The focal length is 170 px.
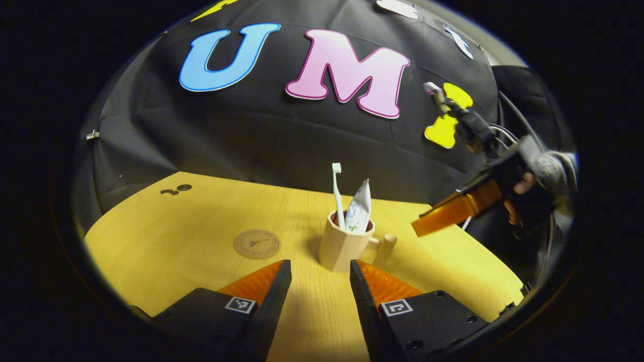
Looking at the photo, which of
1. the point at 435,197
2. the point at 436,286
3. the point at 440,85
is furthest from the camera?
the point at 435,197

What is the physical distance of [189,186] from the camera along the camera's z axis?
43.3 centimetres

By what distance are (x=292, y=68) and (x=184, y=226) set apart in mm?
526

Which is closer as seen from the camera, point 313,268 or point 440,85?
point 313,268

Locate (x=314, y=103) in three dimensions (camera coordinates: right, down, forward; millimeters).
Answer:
(-22, -252, 437)

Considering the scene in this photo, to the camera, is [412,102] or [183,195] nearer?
[183,195]

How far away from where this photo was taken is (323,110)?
1.480ft

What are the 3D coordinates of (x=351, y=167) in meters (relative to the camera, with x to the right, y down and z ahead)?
(0.099, -0.053, 0.563)

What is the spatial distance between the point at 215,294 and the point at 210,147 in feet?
1.857

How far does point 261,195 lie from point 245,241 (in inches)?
9.18

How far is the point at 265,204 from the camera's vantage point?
450mm

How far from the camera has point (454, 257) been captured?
0.308 metres

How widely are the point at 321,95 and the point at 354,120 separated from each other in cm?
13.5

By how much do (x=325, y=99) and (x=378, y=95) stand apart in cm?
16.4

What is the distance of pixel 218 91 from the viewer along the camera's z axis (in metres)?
0.368

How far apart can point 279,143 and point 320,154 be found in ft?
0.446

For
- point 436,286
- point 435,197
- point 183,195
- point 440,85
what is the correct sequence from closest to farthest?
point 436,286, point 183,195, point 440,85, point 435,197

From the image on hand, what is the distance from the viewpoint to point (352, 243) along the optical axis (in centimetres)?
22.6

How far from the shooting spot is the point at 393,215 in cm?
52.8

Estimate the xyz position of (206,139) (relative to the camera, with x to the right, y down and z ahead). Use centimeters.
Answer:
(-38.9, -16.3, 45.9)

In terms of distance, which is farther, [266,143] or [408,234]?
[266,143]

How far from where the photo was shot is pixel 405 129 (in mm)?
504

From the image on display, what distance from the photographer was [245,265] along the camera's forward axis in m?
0.221
